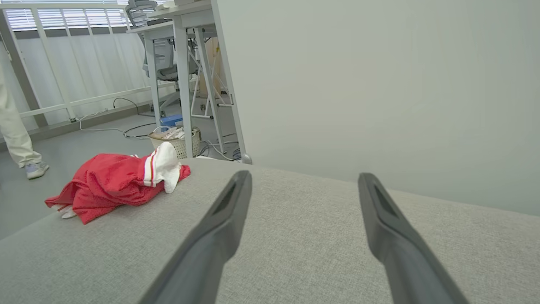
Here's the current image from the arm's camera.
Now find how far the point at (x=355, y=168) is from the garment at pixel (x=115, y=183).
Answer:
52.9 cm
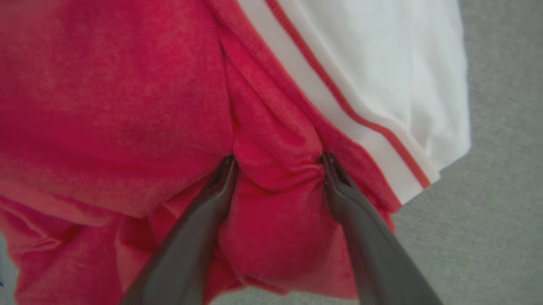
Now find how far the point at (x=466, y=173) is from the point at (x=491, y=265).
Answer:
5.2 cm
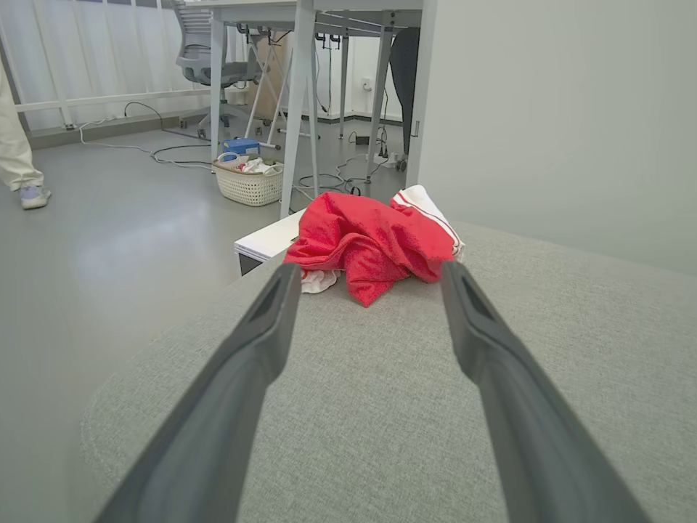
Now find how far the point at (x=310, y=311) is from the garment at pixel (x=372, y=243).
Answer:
9.1 cm
